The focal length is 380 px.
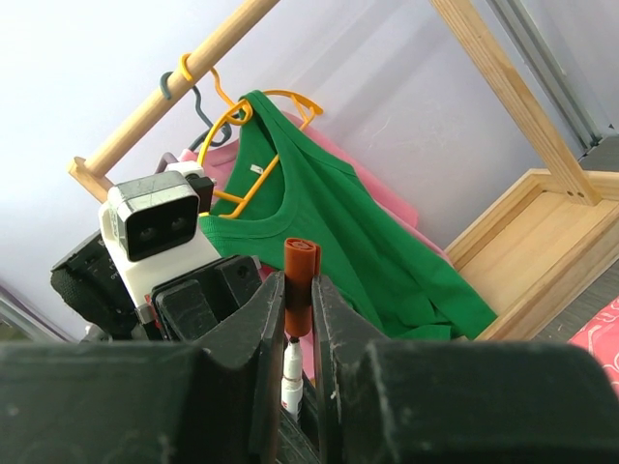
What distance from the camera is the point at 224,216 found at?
1.345 feet

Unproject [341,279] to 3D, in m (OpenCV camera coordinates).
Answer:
(0.049, 0.056, 0.494)

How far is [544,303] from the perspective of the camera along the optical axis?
19.81 inches

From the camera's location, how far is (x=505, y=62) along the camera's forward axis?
0.524 metres

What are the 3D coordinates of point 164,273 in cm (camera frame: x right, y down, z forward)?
(-8.1, 2.1, 22.0)

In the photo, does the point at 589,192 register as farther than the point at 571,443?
Yes

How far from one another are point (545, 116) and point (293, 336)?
572mm

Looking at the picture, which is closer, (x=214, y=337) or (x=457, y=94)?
(x=214, y=337)

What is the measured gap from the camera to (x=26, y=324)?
65.7cm

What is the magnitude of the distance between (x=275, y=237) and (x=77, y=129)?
0.430 meters

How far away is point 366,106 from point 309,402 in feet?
2.008

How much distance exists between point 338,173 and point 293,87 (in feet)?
0.688

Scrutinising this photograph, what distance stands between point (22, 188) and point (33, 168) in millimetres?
40

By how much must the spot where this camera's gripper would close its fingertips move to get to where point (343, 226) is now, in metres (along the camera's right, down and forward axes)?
(0.062, -0.032, 0.425)

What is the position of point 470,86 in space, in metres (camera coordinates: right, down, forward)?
(0.315, -0.284, 0.714)

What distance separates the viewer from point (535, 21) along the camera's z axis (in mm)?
671

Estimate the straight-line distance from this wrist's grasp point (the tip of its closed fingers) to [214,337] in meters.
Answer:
0.068

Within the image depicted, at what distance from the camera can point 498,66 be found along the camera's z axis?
52.7 cm

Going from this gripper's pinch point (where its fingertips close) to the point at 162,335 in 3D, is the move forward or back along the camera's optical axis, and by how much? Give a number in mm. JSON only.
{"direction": "forward", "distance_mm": 64}

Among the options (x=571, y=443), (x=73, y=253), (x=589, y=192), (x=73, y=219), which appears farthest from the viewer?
(x=73, y=219)

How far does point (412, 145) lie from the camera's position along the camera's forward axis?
726 millimetres

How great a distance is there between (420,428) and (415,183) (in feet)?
2.472

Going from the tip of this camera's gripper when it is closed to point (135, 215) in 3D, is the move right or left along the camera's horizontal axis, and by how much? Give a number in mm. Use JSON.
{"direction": "left", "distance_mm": 82}

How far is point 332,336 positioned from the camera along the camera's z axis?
0.085 metres

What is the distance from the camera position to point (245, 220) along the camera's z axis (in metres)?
0.415

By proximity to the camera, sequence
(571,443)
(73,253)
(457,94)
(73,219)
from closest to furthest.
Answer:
(571,443) < (73,253) < (73,219) < (457,94)

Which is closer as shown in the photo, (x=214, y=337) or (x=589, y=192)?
(x=214, y=337)
